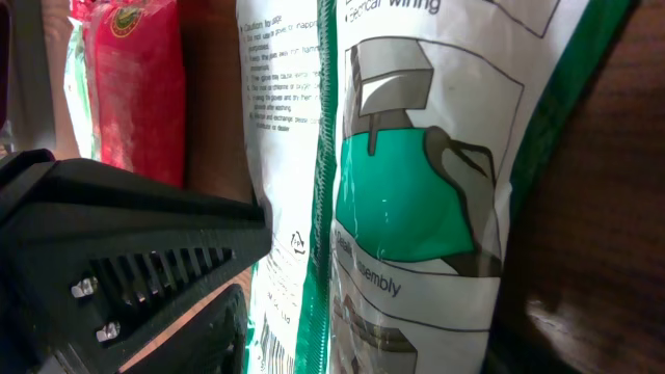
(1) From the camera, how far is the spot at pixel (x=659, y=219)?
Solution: ~62 millimetres
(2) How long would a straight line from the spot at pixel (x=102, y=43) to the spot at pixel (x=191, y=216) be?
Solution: ~116 millimetres
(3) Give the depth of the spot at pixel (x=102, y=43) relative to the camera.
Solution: ~171 millimetres
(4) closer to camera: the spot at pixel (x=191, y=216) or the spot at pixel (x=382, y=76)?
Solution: the spot at pixel (x=382, y=76)
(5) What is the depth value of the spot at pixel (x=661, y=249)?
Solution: ~62 millimetres
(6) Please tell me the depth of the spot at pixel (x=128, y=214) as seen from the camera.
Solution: ~113 millimetres
